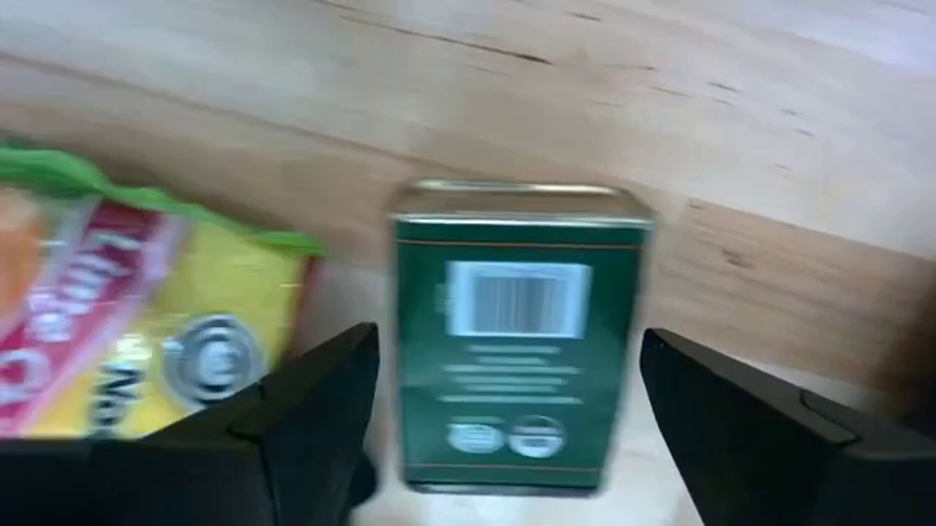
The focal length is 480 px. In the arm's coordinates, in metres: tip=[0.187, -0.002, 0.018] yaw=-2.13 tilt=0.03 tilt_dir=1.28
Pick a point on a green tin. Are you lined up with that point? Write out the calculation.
Green tin: at (521, 253)
Spot straight below the gripper: (512, 333)
Offset right in the picture ~ 0.001 m
Offset up in the picture ~ 0.021 m
Picture right, in the arm's axes = (cos(yaw), sin(yaw)) = (cos(-2.13), sin(-2.13)) = (-0.531, -0.848)
Picture up, in the arm's axes = (-sin(yaw), cos(yaw)) = (0.848, -0.531)
Move = offset right * picture right + offset up * picture up = 0.001 * (-0.531, -0.848) + 0.021 * (0.848, -0.531) = (0.017, -0.012) m
Goal = tip + move = (0.187, -0.002) + (0.017, -0.012) = (0.204, -0.014) m
Length of the move = sqrt(0.017**2 + (-0.012)**2) = 0.021 m
Lined up (within 0.02 m)? 0.021 >= 0.02, so no
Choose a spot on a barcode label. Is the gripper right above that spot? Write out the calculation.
Barcode label: at (521, 300)
Spot straight below the gripper: (512, 333)
Offset right in the picture ~ 0.001 m
Offset up in the picture ~ 0.009 m
Picture right, in the arm's axes = (cos(yaw), sin(yaw)) = (cos(-2.13), sin(-2.13)) = (-0.531, -0.848)
Picture up, in the arm's axes = (-sin(yaw), cos(yaw)) = (0.848, -0.531)
Move = offset right * picture right + offset up * picture up = 0.001 * (-0.531, -0.848) + 0.009 * (0.848, -0.531) = (0.007, -0.006) m
Goal = tip + move = (0.187, -0.002) + (0.007, -0.006) = (0.194, -0.008) m
Length of the move = sqrt(0.007**2 + (-0.006)**2) = 0.009 m
Lined up (within 0.02 m)? 0.009 < 0.02, so yes
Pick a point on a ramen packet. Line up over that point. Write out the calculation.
Ramen packet: at (151, 290)
Spot straight below the gripper: (512, 333)
Offset right in the picture ~ -0.087 m
Offset up in the picture ~ 0.009 m
Picture right, in the arm's axes = (cos(yaw), sin(yaw)) = (cos(-2.13), sin(-2.13)) = (-0.531, -0.848)
Picture up, in the arm's axes = (-sin(yaw), cos(yaw)) = (0.848, -0.531)
Move = offset right * picture right + offset up * picture up = -0.087 * (-0.531, -0.848) + 0.009 * (0.848, -0.531) = (0.054, 0.069) m
Goal = tip + move = (0.187, -0.002) + (0.054, 0.069) = (0.241, 0.067) m
Length of the move = sqrt(0.054**2 + 0.069**2) = 0.088 m
Lined up already (within 0.02 m)? 0.088 >= 0.02, so no
